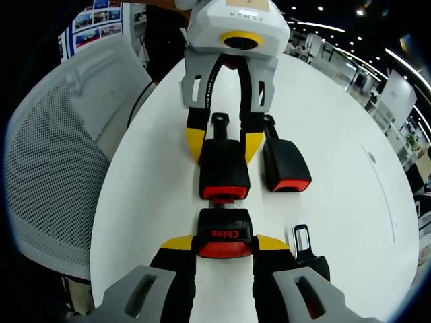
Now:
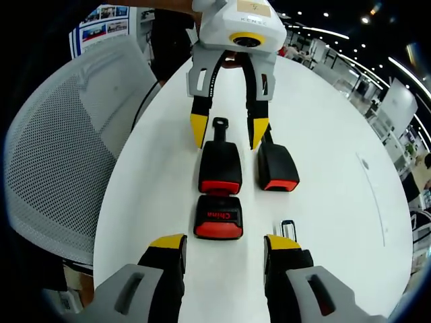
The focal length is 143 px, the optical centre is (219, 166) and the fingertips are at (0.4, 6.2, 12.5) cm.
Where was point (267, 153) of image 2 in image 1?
[274, 149]
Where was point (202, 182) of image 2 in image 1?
[203, 188]
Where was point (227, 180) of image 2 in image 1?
[232, 184]
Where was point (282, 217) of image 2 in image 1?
[295, 222]
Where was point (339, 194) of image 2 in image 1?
[350, 191]
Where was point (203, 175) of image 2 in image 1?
[204, 180]
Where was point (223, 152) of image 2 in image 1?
[226, 151]
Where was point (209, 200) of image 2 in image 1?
[213, 214]
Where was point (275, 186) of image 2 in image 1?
[285, 186]
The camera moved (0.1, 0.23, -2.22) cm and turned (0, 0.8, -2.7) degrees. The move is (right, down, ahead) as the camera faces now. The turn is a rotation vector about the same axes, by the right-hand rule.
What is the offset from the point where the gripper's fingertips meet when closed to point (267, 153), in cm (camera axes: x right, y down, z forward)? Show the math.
Match in image 1: (274, 149)
Lens distortion: small
With the camera's turn undone = (274, 149) rotated by (0, -0.8, 2.7) degrees = (272, 152)
Shift in x = 272 - 267 = 5 px, too small to triangulate
Estimated depth ≈ 19.4 cm
Right of the camera ≈ 6.8 cm
Down from the camera ≈ -2.0 cm
From the fingertips = (right, down, depth) - fingertips = (6.8, -2.0, 19.4) - (0.4, 6.2, 12.5) = (6.4, -8.2, 6.9) cm
Would closing now pinch that exact spot? no
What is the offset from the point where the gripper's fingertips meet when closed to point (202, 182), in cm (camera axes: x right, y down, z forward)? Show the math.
Match in image 1: (203, 188)
Lens distortion: small
With the camera's turn undone = (203, 188) rotated by (0, -0.8, 2.7) degrees = (200, 187)
Shift in y = 187 - 182 = 5 px, too small to triangulate
Estimated depth ≈ 15.8 cm
Right of the camera = (x - centre x) * depth / focal length = (202 - 219) * 15.8 / 143 = -1.9 cm
Down from the camera = (y - centre y) * depth / focal length = (182 - 166) * 15.8 / 143 = 1.8 cm
From the fingertips = (right, down, depth) - fingertips = (-1.9, 1.8, 15.8) - (0.4, 6.2, 12.5) = (-2.3, -4.4, 3.3) cm
Would closing now pinch that exact spot? no
